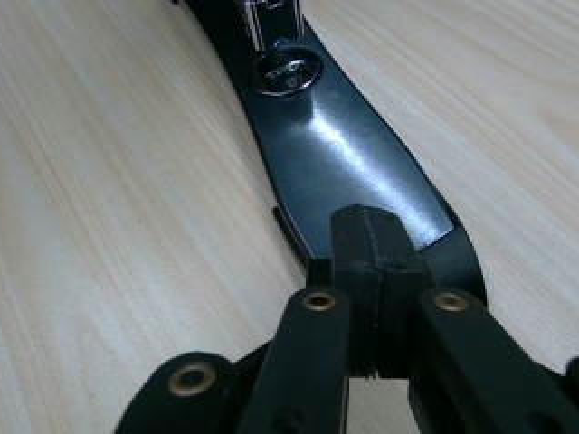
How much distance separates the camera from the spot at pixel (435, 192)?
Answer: 117 mm
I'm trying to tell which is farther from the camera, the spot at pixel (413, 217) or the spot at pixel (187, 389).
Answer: the spot at pixel (413, 217)
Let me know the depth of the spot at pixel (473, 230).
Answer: 125 mm
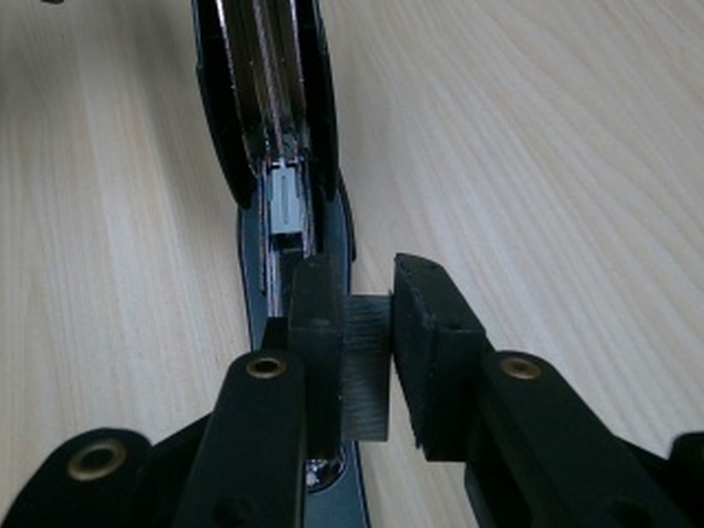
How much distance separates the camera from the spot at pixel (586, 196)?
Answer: 235 mm
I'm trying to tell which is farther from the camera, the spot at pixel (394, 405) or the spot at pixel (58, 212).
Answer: the spot at pixel (58, 212)
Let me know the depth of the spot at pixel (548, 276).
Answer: 221 mm
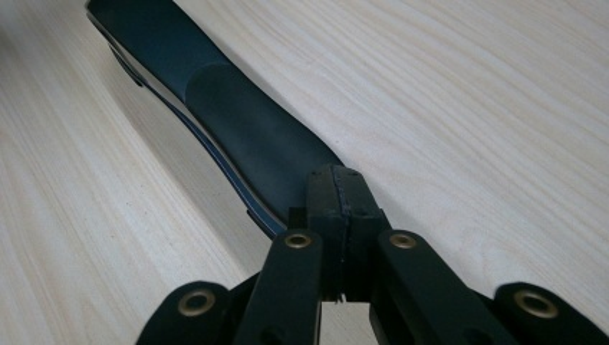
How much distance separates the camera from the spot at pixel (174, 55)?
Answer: 183 mm
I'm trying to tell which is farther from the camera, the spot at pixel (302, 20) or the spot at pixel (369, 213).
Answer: the spot at pixel (302, 20)
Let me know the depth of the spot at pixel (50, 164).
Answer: 214 mm
